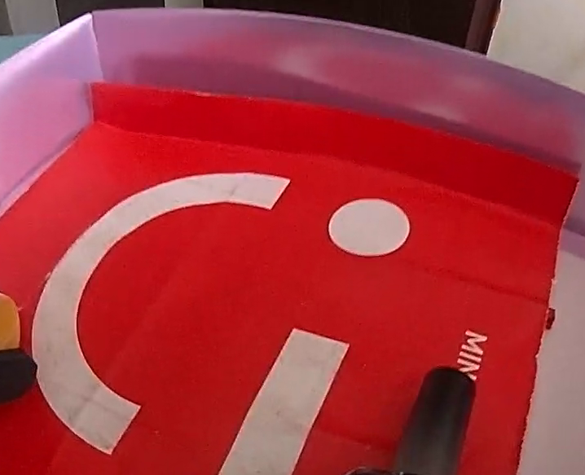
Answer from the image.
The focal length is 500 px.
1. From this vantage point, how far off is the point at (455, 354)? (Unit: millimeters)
about 155 millimetres
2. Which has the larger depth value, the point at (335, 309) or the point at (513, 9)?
the point at (513, 9)
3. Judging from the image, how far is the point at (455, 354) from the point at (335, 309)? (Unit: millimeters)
about 45 millimetres
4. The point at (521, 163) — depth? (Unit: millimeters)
about 189 millimetres
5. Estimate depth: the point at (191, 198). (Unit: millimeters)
about 221 millimetres
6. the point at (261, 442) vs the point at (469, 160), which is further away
the point at (469, 160)
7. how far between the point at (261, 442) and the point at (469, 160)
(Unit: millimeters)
about 139 millimetres
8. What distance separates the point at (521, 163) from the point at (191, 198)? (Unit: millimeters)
about 140 millimetres
